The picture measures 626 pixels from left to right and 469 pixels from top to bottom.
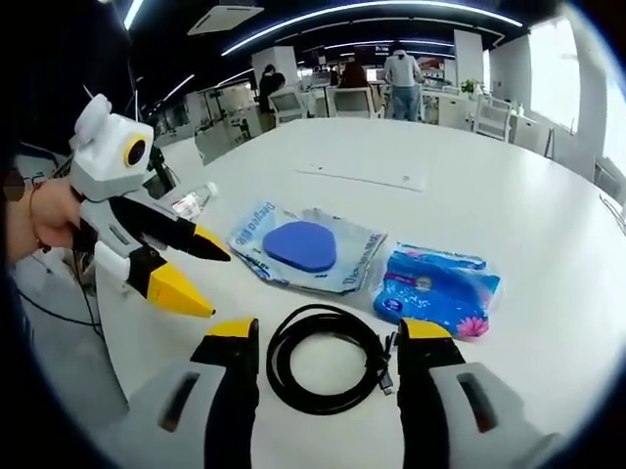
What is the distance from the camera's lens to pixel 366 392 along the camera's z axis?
12.8 cm

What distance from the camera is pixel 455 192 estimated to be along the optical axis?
336 millimetres

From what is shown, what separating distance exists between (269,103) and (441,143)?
2.709 m

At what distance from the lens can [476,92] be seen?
179.0 cm

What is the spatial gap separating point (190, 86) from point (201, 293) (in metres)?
5.732

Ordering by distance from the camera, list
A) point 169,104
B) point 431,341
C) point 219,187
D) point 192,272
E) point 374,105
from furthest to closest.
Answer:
1. point 169,104
2. point 374,105
3. point 219,187
4. point 192,272
5. point 431,341

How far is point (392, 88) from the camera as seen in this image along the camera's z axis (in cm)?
212.1

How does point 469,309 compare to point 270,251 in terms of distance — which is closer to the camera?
point 469,309

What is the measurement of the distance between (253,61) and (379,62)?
3.591 meters

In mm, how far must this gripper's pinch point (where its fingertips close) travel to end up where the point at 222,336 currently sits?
77

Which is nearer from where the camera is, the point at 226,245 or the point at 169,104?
the point at 226,245

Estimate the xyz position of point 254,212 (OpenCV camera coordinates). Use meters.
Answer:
(-0.111, -0.024, 0.316)

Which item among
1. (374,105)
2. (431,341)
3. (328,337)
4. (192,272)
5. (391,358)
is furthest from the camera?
(374,105)

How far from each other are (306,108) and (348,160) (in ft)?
8.323

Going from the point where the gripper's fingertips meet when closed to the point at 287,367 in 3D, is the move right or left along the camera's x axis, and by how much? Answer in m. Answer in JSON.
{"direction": "left", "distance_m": 0.046}

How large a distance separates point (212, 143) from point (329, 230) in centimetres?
500.0

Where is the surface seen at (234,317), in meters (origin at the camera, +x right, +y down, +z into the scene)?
(-0.107, 0.107, 0.211)

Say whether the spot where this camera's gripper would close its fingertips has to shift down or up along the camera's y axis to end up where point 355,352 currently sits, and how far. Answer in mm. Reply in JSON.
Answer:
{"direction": "down", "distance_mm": 63}

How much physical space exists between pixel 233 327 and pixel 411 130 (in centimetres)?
80.1

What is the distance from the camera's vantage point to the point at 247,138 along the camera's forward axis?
409.4cm

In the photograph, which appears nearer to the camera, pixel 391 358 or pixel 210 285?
pixel 391 358

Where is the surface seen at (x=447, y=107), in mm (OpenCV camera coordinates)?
(1705, -1656, 2121)

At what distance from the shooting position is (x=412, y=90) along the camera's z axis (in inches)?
78.23

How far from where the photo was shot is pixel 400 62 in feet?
5.814

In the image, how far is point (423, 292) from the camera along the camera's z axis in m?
0.193

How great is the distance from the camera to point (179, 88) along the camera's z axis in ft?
10.557

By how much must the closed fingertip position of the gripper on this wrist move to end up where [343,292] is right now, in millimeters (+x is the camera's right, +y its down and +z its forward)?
(9, 12, 76)
